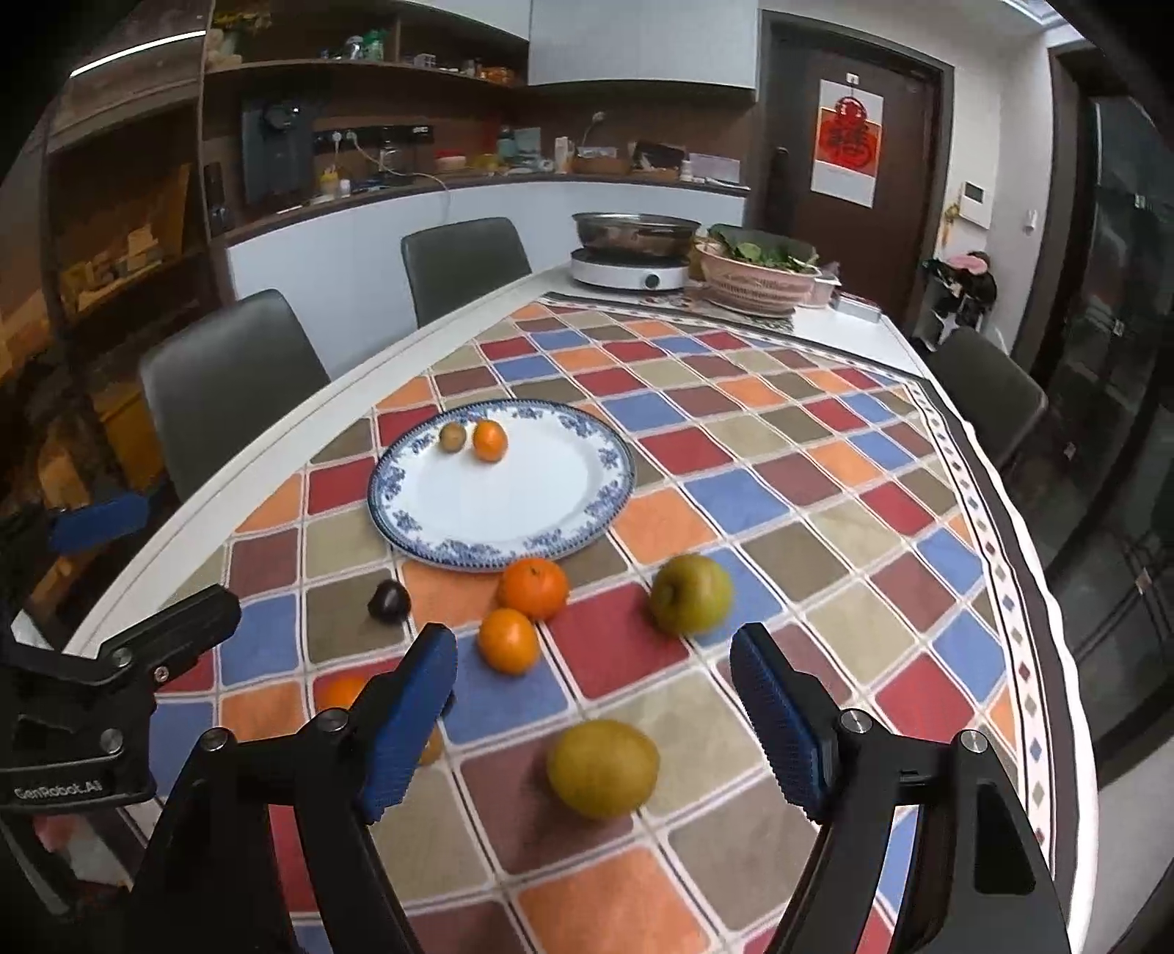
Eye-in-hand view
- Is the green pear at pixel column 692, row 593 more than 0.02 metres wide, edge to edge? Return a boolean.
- True
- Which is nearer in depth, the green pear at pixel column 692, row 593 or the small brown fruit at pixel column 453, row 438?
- The green pear
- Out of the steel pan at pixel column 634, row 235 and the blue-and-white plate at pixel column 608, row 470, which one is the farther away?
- The steel pan
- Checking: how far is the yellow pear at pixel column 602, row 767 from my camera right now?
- 6.4 inches
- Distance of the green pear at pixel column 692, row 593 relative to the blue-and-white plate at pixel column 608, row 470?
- 6.0 inches
